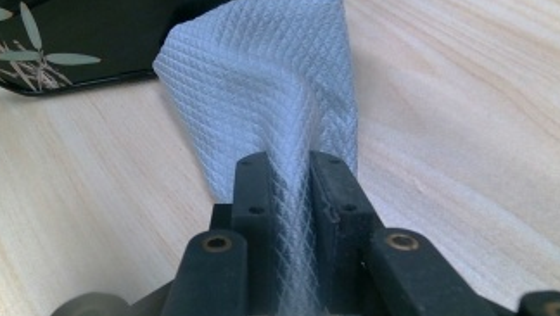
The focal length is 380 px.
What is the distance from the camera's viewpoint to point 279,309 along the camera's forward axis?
84 mm

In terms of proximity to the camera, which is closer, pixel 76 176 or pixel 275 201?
pixel 275 201

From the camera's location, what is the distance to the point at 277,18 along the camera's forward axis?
0.108m

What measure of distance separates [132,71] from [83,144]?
0.035 m

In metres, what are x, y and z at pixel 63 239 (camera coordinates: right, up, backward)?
(-0.077, -0.029, -0.127)

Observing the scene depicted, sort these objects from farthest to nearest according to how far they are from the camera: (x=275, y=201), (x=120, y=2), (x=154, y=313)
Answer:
1. (x=120, y=2)
2. (x=275, y=201)
3. (x=154, y=313)

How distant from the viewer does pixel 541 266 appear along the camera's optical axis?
10.5 centimetres

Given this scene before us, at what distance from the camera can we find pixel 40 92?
14.8 cm

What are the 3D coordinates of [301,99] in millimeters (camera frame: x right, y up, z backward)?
(6, 16, -101)

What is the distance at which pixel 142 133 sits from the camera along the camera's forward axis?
14.2 centimetres

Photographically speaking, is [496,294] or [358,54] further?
[358,54]

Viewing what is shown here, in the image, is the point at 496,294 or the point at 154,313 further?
the point at 496,294

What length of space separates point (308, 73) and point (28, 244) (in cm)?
11.5

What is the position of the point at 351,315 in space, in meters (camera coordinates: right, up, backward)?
(0.015, -0.034, -0.081)

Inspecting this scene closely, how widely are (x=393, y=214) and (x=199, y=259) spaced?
70 millimetres

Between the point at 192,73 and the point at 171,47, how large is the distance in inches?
0.41

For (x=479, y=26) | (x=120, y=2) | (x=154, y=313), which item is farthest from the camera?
(x=479, y=26)

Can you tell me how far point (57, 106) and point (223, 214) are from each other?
11.5 centimetres

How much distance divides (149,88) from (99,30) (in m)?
0.031

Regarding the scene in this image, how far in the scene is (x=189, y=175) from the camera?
13.1 centimetres

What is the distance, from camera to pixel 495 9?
14.5cm

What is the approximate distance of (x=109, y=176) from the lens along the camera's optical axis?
13.6 cm

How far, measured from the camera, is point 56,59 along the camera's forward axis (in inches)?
5.33
